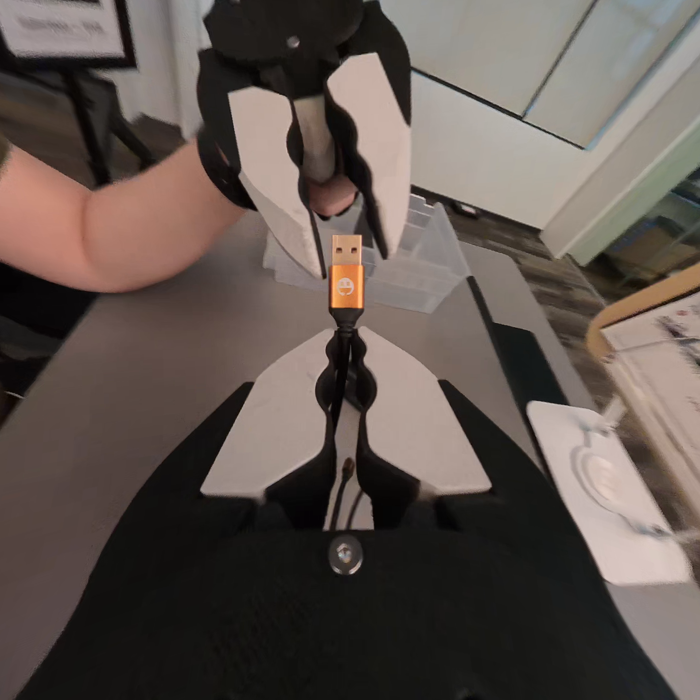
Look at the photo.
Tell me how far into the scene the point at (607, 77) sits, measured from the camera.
2.219 meters
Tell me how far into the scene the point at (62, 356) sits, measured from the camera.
0.291 meters
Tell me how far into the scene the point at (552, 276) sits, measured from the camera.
2.637 meters
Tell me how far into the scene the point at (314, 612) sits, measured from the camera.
0.044 meters
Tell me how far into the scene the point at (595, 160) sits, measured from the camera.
2.620 meters
